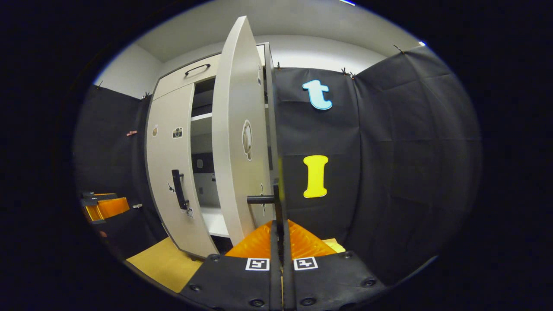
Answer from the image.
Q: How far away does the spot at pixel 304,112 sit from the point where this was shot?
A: Around 707 mm.
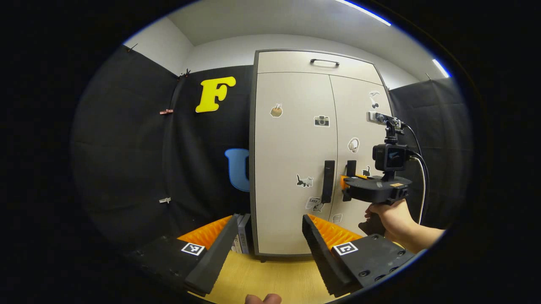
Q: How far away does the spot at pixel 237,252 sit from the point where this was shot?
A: Around 555 mm.
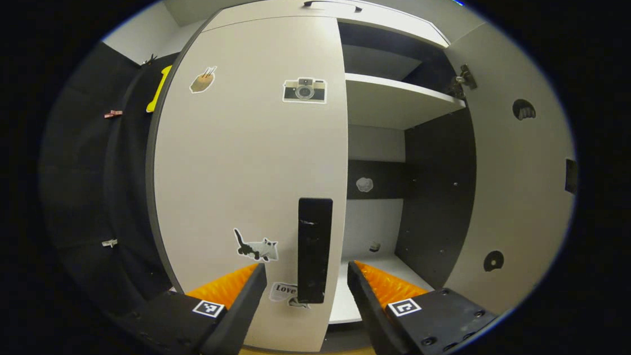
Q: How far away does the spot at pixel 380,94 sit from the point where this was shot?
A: Around 255 mm.
